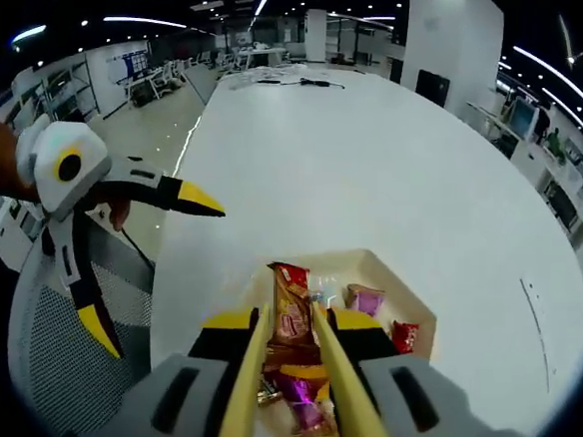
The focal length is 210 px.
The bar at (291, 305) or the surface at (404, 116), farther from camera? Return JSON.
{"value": "surface at (404, 116)"}
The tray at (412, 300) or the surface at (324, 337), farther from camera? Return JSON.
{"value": "tray at (412, 300)"}
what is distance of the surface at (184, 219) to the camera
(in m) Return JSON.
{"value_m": 0.295}
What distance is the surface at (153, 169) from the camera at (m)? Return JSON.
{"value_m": 0.164}
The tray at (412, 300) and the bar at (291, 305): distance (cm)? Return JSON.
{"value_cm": 13.6}
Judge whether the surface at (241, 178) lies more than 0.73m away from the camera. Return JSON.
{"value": false}
